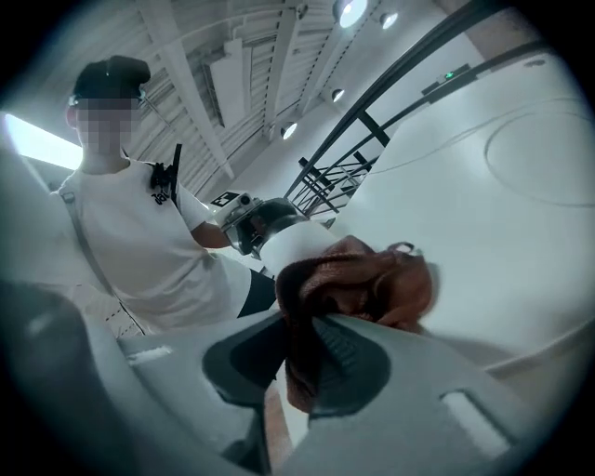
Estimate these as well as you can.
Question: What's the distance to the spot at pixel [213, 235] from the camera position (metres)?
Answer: About 0.45 m.

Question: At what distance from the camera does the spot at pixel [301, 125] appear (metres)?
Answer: About 4.12 m from the camera.

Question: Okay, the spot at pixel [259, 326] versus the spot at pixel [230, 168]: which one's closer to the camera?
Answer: the spot at pixel [259, 326]

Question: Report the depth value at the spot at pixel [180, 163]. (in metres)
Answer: The spot at pixel [180, 163] sits about 2.02 m away.

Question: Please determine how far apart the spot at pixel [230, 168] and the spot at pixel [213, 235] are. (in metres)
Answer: The distance is about 3.84 m.

